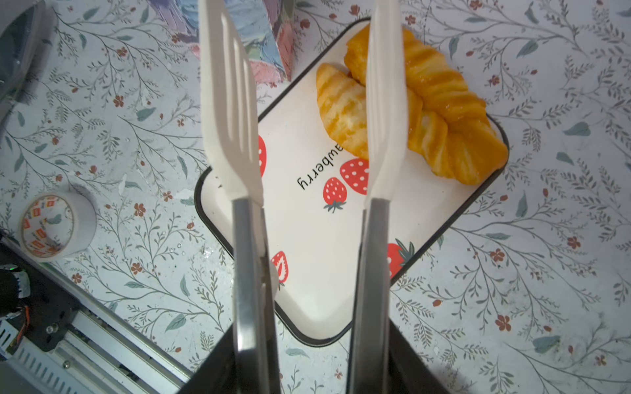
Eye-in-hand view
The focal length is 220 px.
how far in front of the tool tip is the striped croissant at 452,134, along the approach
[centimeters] Estimated 19.8 centimeters.
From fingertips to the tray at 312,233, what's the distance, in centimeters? About 20.1 centimeters.
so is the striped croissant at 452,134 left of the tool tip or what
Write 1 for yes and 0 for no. 0
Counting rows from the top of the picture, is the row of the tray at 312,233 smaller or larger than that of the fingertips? The row number is smaller for the tray at 312,233.
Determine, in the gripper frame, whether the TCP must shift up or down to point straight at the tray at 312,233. For pointing at the tray at 312,233, the required vertical shift in the gripper's frame is down.
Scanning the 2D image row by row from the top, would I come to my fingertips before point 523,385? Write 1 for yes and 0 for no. 1.
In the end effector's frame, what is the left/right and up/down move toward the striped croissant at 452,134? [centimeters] The gripper should go 16.1 centimeters right and 3.0 centimeters up.
